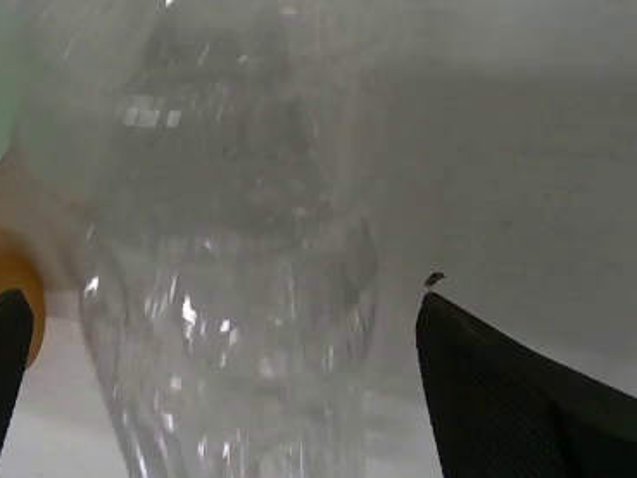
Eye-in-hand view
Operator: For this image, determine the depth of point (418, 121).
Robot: Depth: 13.8 cm.
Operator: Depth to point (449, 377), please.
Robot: The depth is 13.1 cm.
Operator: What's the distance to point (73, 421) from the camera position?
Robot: Depth: 27.6 cm.
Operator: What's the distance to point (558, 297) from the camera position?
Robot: Approximately 15.7 cm.
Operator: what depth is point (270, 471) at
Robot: 24.0 cm, roughly.
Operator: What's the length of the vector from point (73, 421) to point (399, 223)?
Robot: It's about 18.8 cm.
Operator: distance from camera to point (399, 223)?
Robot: Around 15.7 cm.
